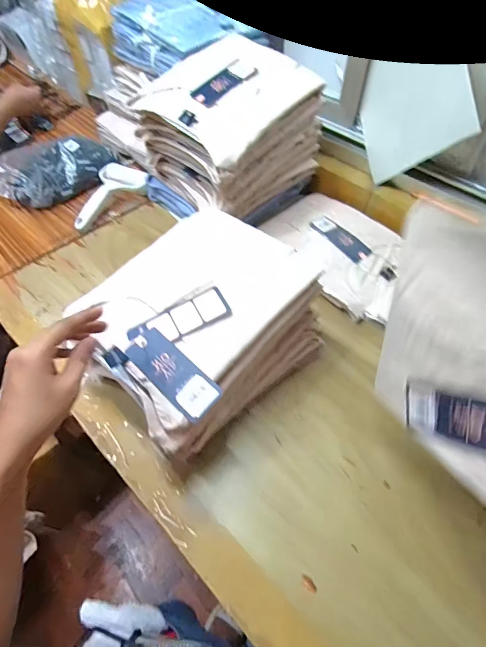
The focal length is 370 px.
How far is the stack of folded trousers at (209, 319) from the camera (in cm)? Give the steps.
Opposite edges: (129, 395), (310, 258)
Physical size ~ 30.5 cm
Apparent size = sqrt((310 - 129)**2 + (395 - 258)**2) = 227 px
Depth = focal length * physical size / apparent size = 370 * 30.5 / 227 = 49.7 cm
